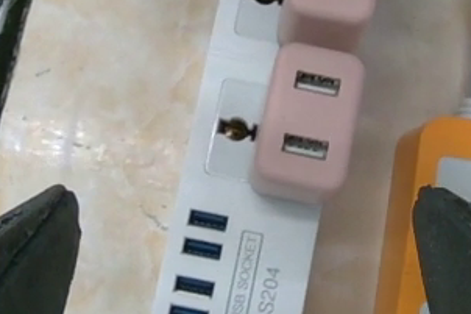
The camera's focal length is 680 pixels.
Operator: Approaching the white socket strip located at <231, 283> to sweep it apart from the pink plug located at <314, 92>: come at it from the right or left, in camera terms?
A) left
B) right
Robot: B
Operator: Sliding the white socket strip located at <231, 283> straight sideways in the image until it meets the pink plug located at <314, 92>, which direction would it travel: left or right?
A) right
B) left
Robot: A
Operator: Measuring distance in pixels from the image's bottom edge, which of the white socket strip located at <231, 283> or the pink plug located at <314, 92> is closer?
A) the pink plug
B) the white socket strip
Robot: B
Operator: Cropping slivers off the image's lower edge, which object is lost sooner, the pink plug located at <314, 92> or the dusty-pink two-port plug located at <328, 7>?
A) the pink plug
B) the dusty-pink two-port plug
Robot: A
